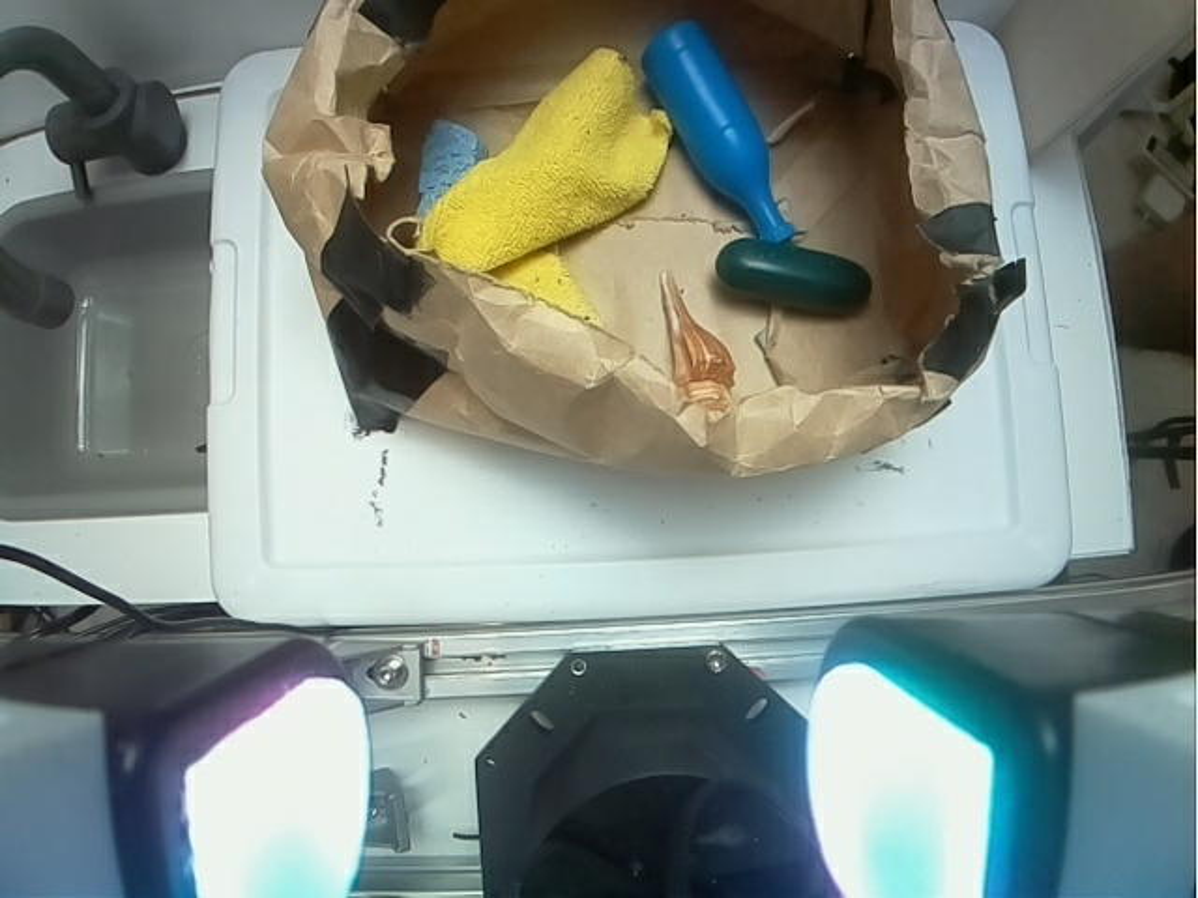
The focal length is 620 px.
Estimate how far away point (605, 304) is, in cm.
29.1
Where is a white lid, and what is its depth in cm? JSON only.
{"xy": [637, 545], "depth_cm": 28.4}
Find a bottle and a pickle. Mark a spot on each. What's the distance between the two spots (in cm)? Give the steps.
Bottle: at (719, 118), depth ~ 26.5 cm
Pickle: at (794, 277), depth ~ 26.8 cm
Offset across the image ~ 7.7 cm
Depth offset = 26.8 - 26.5 = 0.3 cm
Total distance = sqrt(offset across the image**2 + depth offset**2) = sqrt(7.7**2 + 0.3**2) = 7.7 cm
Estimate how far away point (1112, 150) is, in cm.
30.3
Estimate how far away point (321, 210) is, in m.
0.193
